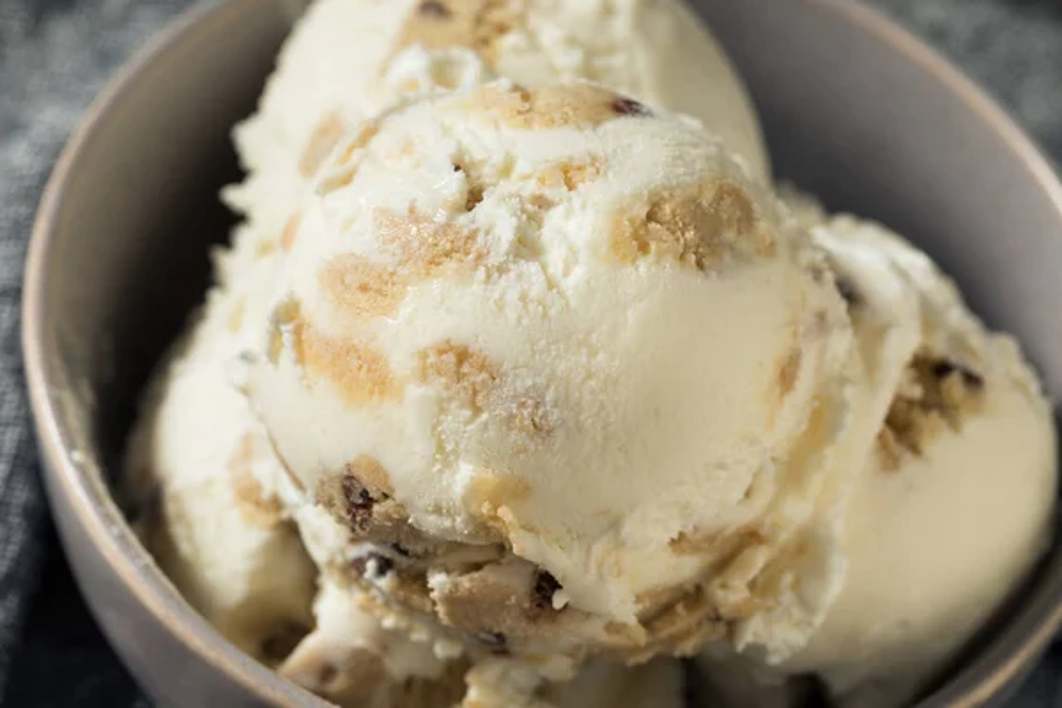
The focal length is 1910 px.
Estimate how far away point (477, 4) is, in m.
0.216
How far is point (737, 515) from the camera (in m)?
0.181
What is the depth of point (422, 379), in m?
0.172
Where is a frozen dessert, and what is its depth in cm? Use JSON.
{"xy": [560, 379], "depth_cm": 17.1}
